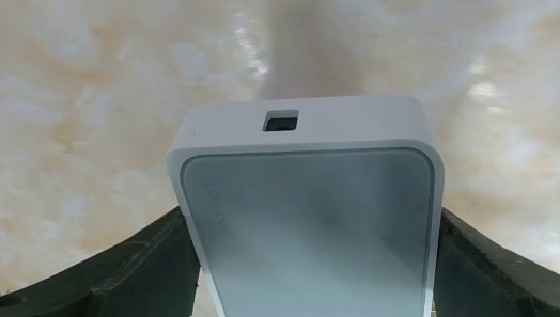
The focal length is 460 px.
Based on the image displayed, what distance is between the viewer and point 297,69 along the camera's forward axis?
0.564 ft

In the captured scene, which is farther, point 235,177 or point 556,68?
point 556,68

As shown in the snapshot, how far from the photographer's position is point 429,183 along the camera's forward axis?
0.106 meters

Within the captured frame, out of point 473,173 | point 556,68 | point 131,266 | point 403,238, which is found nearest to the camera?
point 131,266

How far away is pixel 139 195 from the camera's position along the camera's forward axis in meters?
0.220

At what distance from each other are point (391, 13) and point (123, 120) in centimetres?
11.8

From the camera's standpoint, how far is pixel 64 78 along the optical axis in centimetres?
19.6

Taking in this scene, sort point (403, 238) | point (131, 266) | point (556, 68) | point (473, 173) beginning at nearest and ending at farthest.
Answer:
point (131, 266) → point (403, 238) → point (556, 68) → point (473, 173)

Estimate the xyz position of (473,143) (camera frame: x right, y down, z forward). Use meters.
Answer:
(0.074, -0.006, 0.171)

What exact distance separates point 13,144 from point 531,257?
0.781 ft

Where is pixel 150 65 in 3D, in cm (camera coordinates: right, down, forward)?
(-5.0, -3.6, 18.4)

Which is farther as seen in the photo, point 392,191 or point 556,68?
point 556,68

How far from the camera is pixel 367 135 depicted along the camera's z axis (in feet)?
0.340

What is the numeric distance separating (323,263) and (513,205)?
0.099 m

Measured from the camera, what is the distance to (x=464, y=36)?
6.00 inches

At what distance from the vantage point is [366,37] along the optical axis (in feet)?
0.526

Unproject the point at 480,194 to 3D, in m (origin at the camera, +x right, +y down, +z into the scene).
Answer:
(0.081, 0.015, 0.181)

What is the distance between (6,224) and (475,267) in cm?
23.9

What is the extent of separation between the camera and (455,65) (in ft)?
0.518

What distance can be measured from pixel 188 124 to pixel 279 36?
64 millimetres

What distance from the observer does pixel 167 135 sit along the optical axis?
0.199 meters

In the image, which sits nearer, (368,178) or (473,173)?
(368,178)

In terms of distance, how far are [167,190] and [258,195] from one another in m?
0.110
